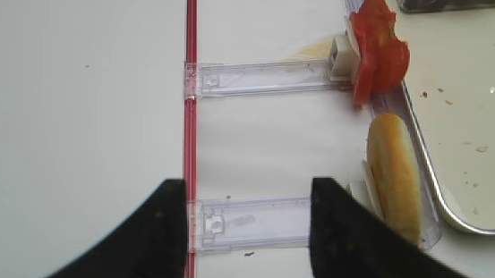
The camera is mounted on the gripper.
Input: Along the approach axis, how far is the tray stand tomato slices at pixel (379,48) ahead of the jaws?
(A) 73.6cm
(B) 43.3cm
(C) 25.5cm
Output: (C)
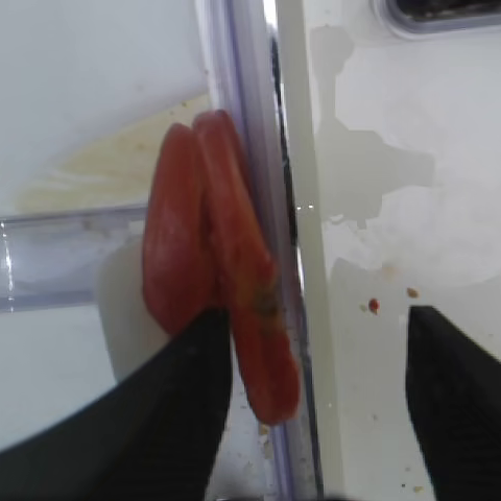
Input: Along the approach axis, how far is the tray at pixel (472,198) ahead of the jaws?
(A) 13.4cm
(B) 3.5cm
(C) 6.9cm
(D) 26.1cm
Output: (C)
